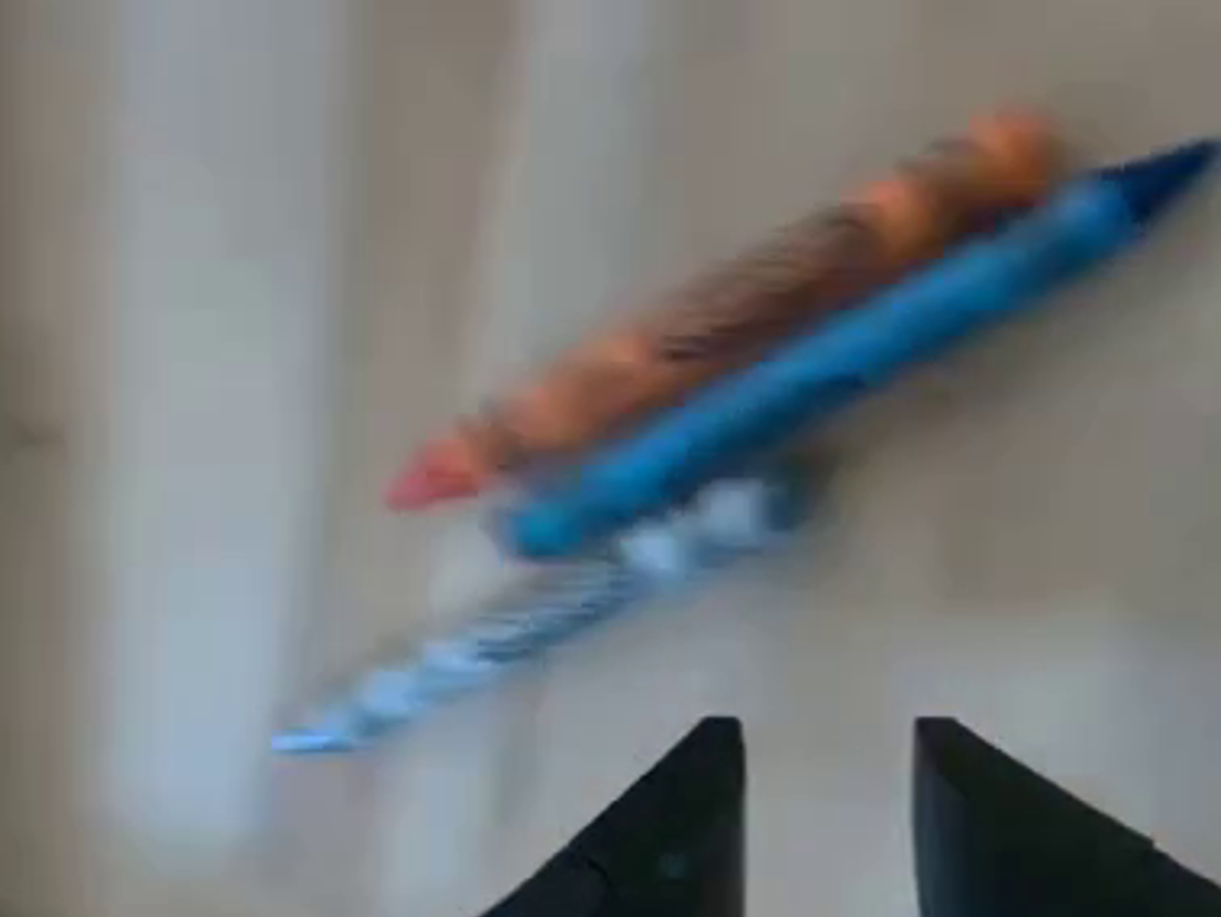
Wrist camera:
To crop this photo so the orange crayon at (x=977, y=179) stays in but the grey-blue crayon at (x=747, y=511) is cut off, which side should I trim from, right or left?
left
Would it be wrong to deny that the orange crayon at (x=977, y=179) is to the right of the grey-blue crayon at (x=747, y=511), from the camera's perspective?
yes
